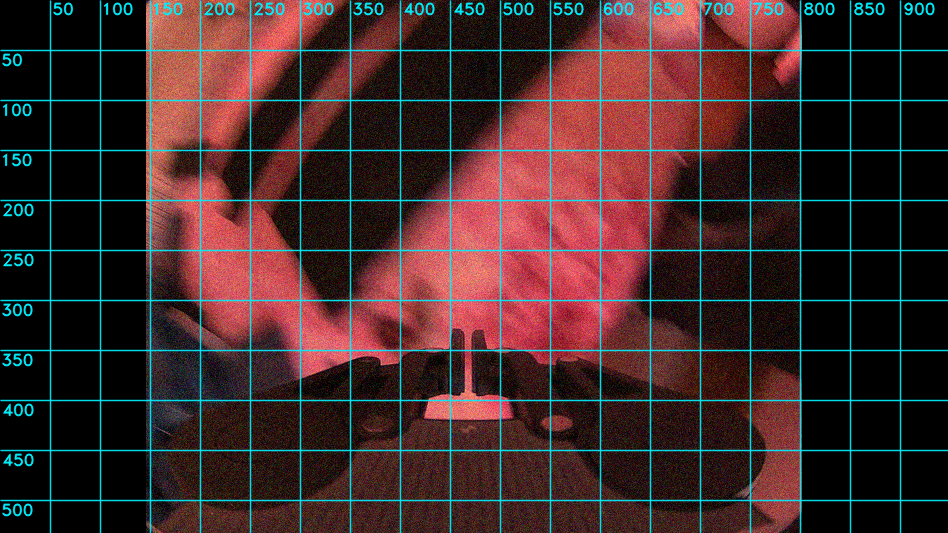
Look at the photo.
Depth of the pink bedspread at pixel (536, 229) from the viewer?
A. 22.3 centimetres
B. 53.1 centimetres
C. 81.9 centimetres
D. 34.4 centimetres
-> A. 22.3 centimetres
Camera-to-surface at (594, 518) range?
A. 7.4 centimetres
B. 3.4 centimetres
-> B. 3.4 centimetres
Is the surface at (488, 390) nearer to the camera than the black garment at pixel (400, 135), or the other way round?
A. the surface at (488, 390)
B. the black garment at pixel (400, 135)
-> A. the surface at (488, 390)
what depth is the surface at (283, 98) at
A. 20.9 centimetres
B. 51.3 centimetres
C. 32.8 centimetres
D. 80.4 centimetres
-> C. 32.8 centimetres
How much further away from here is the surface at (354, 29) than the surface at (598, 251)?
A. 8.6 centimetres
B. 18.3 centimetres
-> A. 8.6 centimetres
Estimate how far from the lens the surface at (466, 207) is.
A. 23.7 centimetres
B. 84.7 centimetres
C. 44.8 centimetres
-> A. 23.7 centimetres
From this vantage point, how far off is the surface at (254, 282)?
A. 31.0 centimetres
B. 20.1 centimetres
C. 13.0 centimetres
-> A. 31.0 centimetres
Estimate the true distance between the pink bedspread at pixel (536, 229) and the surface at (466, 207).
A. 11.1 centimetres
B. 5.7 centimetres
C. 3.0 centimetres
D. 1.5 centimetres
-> B. 5.7 centimetres
